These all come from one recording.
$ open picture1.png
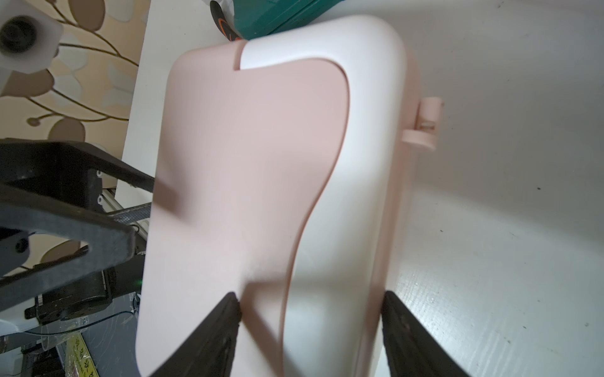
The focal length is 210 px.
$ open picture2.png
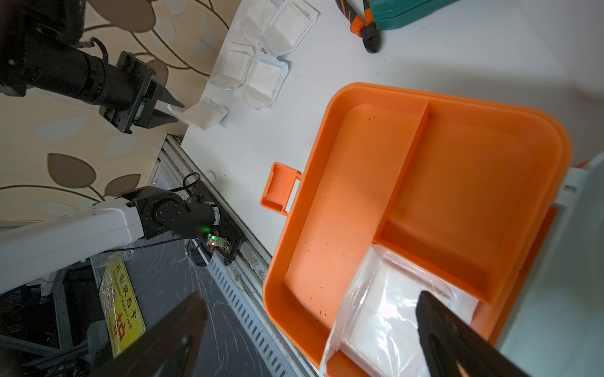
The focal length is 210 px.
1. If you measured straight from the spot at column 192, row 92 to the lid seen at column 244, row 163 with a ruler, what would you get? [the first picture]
2.3 inches or so.
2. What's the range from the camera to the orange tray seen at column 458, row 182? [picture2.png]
The depth is 6.1 inches.
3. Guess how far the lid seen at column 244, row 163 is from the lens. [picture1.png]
Maybe 3.9 inches.
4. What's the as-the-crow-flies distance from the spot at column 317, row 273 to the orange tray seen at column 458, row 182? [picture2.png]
Looks like 5.5 inches.
